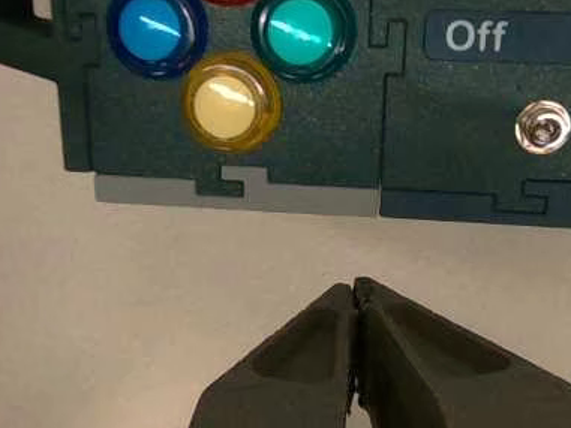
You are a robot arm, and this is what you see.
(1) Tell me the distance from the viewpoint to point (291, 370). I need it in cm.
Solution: 9.0 cm
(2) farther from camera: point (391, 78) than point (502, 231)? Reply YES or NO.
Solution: NO
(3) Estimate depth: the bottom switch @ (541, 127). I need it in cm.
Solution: 19.3 cm
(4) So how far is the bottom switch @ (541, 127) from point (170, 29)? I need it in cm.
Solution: 11.9 cm
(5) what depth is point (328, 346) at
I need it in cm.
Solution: 9.9 cm
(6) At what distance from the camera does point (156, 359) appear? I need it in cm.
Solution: 34.8 cm
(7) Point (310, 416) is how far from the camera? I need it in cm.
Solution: 7.8 cm
